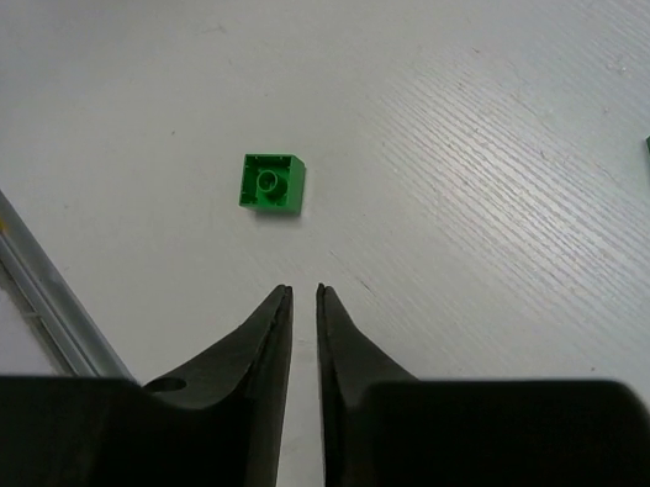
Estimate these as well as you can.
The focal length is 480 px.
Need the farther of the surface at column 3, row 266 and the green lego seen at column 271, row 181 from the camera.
The surface at column 3, row 266
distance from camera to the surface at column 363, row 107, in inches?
Roughly 11.6 inches
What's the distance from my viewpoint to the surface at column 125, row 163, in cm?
Roughly 34.5 centimeters
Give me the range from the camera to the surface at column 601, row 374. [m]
Roughly 0.239 meters
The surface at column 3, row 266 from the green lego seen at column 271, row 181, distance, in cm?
Roughly 23.7 centimeters
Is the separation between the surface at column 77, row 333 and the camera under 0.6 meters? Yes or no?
Yes
